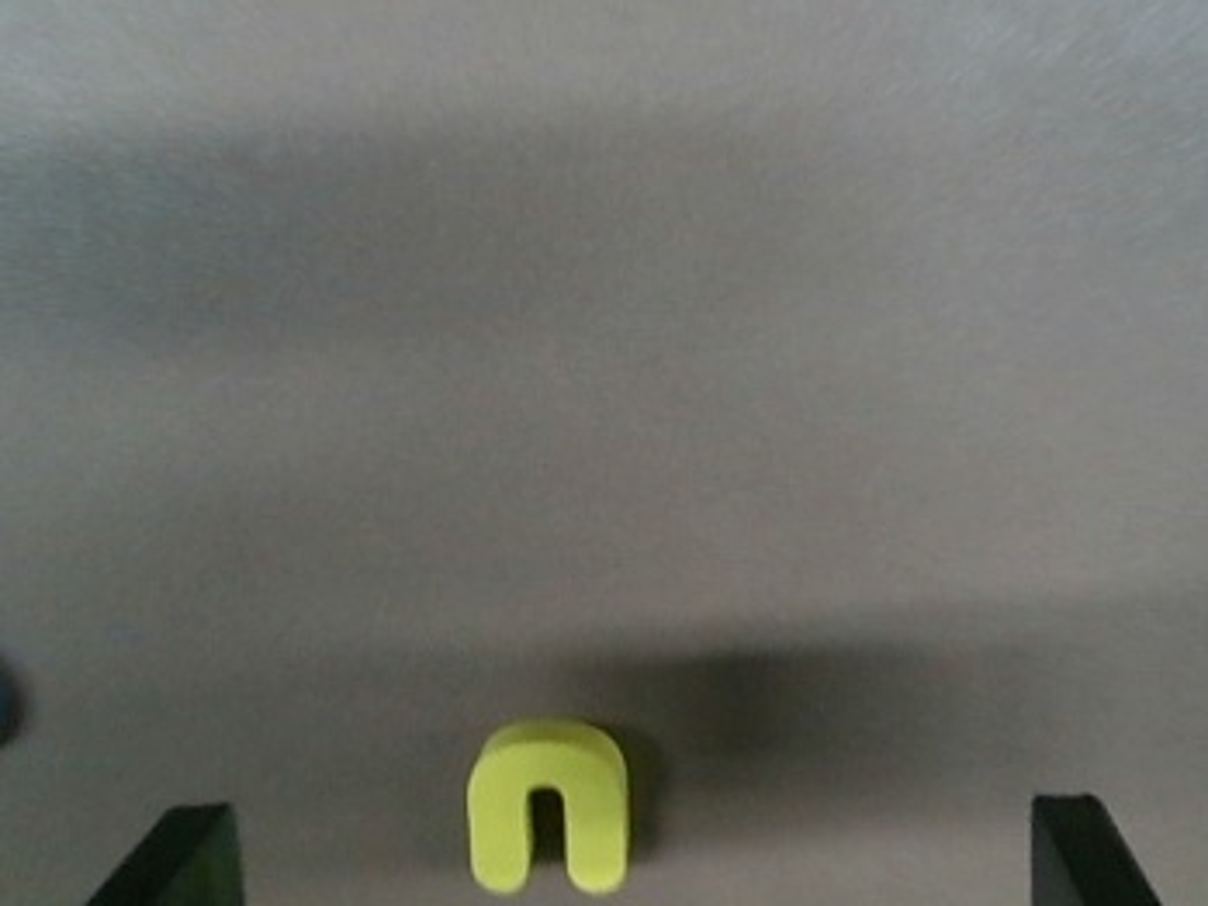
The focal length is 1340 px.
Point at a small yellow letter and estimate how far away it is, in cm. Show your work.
Position in the image: (569, 759)
Endpoints: (469, 807), (628, 807)
Size in the image = 628 − 469 = 159 px
Real size ≈ 2.4 cm
Distance from the camera = focal length × real size / size in the image = 1340 × 2.4 / 159 = 20.2 cm
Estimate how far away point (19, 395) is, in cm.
19.9
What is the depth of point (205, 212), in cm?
19.4
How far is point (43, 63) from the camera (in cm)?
19.1
